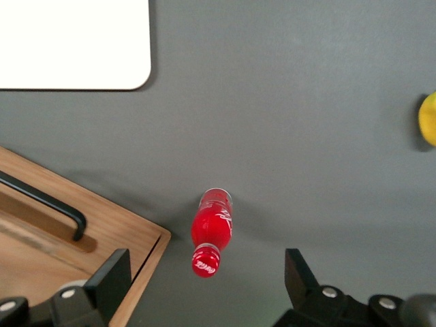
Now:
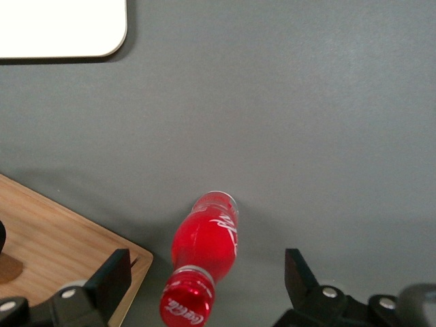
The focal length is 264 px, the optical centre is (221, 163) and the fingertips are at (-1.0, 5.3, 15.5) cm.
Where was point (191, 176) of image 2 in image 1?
[198, 177]
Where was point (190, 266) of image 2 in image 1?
[206, 243]
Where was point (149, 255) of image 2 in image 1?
[168, 233]
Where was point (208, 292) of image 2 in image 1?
[217, 257]
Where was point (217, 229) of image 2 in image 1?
[220, 220]
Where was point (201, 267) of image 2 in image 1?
[212, 243]
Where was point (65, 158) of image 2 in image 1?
[104, 162]
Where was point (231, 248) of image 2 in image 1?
[229, 232]
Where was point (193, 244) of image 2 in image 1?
[206, 231]
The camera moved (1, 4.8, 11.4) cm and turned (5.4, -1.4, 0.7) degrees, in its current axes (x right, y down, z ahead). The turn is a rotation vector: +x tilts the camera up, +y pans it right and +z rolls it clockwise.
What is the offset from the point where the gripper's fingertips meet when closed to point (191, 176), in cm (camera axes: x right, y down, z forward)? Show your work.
Match in image 1: (198, 177)
Lens distortion: small
Corrected for the turn = (198, 177) rotated by (-5.4, 1.4, -0.7) degrees = (205, 202)
Parallax in y = 202 − 176 = 26 px
Pixels from centre = 202 − 163 = 39 px
Depth = (focal length × move down − pixels from centre × move ahead) / parallax = (264 × 4.8 − 39 × 11.4) / 26 = (1267.2 − 444.6) / 26 = 822.6 / 26 = 31.6 cm
Right of the camera = (x − centre x) × depth / focal length = (191 − 221) × 31.6 / 264 = -3.6 cm
Down from the camera = (y − centre y) × depth / focal length = (176 − 163) × 31.6 / 264 = 1.6 cm
From the fingertips = (right, down, depth) − fingertips = (-3.6, 1.6, 31.6) − (-1.0, 5.3, 15.5) = (-2.6, -3.7, 16.1) cm
Would closing now pinch that exact spot? no
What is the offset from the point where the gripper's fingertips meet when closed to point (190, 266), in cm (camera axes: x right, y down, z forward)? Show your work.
Match in image 1: (206, 243)
Lens distortion: small
Corrected for the turn = (206, 243) rotated by (-5.4, 1.4, -0.7) degrees = (213, 271)
Parallax in x = 213 − 190 = 23 px
Pixels from centre = 213 − 221 = -8 px
Depth = (focal length × move right − pixels from centre × move ahead) / parallax = (264 × 1 − (-8) × 11.4) / 23 = (264 − (-91.2)) / 23 = 355.2 / 23 = 15.4 cm
Right of the camera = (x − centre x) × depth / focal length = (190 − 221) × 15.4 / 264 = -1.8 cm
Down from the camera = (y − centre y) × depth / focal length = (266 − 163) × 15.4 / 264 = 6.0 cm
From the fingertips = (right, down, depth) − fingertips = (-1.8, 6.0, 15.4) − (-1.0, 5.3, 15.5) = (-0.8, 0.7, -0.1) cm
Would closing now pinch that exact spot? yes
